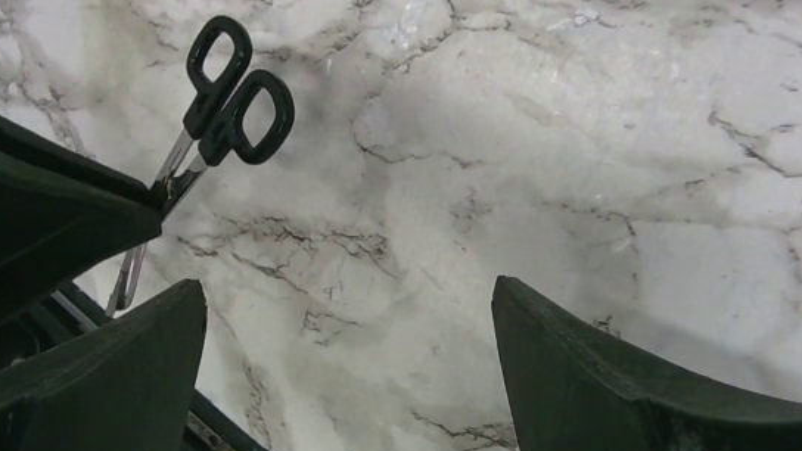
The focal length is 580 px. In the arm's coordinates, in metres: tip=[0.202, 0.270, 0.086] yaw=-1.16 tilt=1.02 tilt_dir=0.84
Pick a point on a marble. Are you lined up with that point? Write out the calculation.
Marble: pixel (562, 71)
Where the gripper would land, going straight down: (467, 272)
Offset right in the image: about 0.035 m
Offset up in the image: about 0.067 m
Image right, in the arm's axes = (cos(yaw), sin(yaw)) = (cos(-1.16), sin(-1.16)) = (0.399, -0.917)
Image up, in the arm's axes = (-sin(yaw), cos(yaw)) = (0.917, 0.399)
Move = offset right * image right + offset up * image up = 0.035 * (0.399, -0.917) + 0.067 * (0.917, 0.399) = (0.075, -0.005) m
Target = tip + move = (0.202, 0.270) + (0.075, -0.005) = (0.277, 0.265) m
Distance to move = sqrt(0.075^2 + (-0.005)^2) = 0.075 m
Lined up (within 0.02 m)? 0.075 >= 0.02, so no
